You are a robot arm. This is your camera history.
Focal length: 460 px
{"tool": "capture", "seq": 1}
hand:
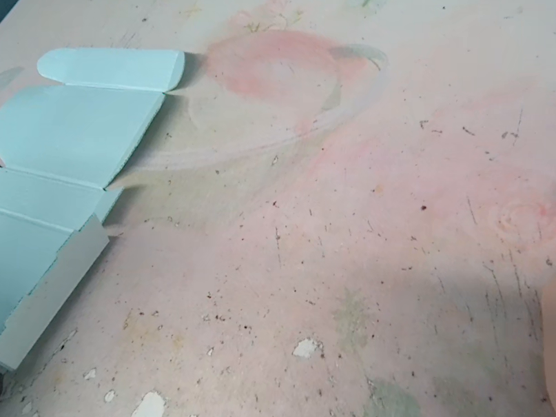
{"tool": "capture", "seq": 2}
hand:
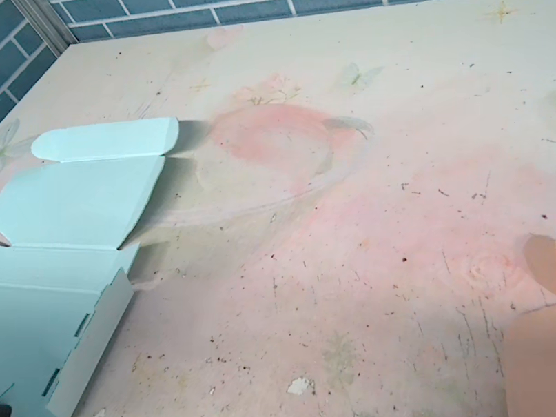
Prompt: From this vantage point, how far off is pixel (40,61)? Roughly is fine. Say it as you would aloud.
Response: thirty-two inches

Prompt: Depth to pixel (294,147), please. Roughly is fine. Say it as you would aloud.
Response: seventeen inches

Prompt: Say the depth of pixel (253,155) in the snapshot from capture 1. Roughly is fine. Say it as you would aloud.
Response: fourteen inches

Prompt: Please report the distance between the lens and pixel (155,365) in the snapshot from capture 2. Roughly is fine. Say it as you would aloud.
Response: fourteen inches

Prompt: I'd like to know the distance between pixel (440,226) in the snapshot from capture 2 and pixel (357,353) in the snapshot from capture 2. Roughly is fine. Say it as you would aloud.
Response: four inches

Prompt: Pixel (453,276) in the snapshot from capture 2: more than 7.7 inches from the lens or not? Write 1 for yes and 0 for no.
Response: 1

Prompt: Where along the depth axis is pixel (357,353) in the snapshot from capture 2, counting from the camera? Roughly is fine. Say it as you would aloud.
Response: eleven inches

